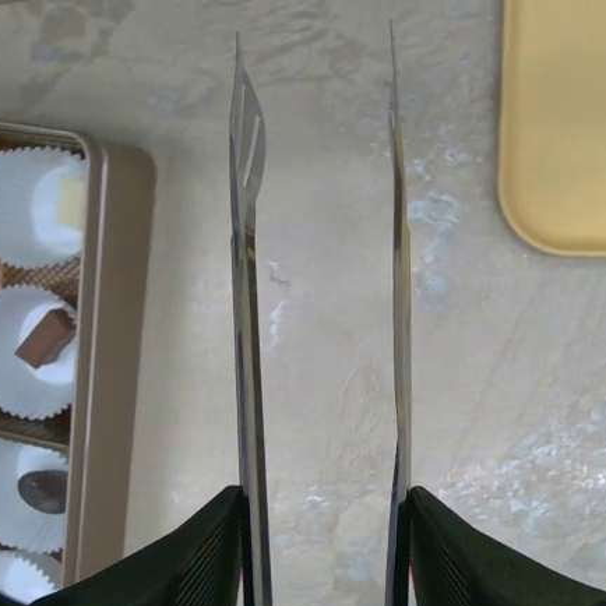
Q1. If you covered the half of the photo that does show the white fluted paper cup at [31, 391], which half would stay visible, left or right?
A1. Right

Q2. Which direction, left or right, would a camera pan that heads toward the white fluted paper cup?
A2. Left

